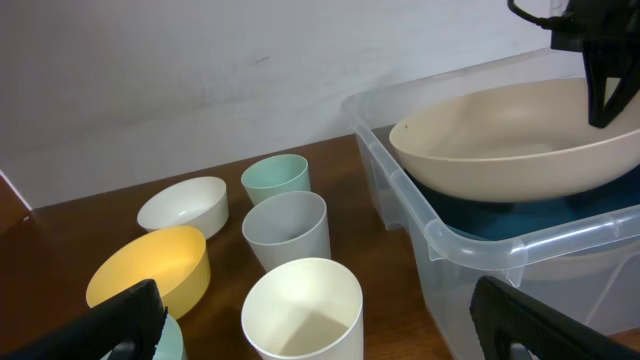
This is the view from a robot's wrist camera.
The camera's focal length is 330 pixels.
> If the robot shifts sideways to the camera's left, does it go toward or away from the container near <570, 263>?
away from
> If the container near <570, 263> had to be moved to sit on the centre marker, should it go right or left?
left
